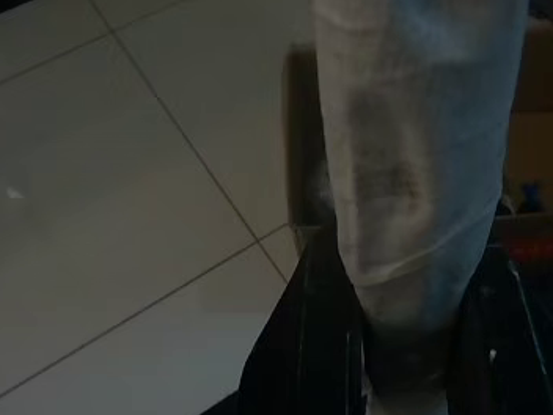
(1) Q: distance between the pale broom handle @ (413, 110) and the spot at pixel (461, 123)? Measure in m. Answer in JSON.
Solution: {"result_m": 0.005}
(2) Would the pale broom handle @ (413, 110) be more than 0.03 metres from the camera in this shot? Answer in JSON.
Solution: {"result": true}
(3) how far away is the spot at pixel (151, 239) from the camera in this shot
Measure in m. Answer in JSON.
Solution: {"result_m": 0.889}
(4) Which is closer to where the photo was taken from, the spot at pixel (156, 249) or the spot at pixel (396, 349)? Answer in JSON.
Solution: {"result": "spot at pixel (396, 349)"}
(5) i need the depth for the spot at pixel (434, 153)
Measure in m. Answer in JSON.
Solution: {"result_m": 0.060}
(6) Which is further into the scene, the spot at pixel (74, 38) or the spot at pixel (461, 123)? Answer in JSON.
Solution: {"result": "spot at pixel (74, 38)"}
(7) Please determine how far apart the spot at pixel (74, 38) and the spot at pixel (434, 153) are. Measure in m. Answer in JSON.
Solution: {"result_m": 1.136}
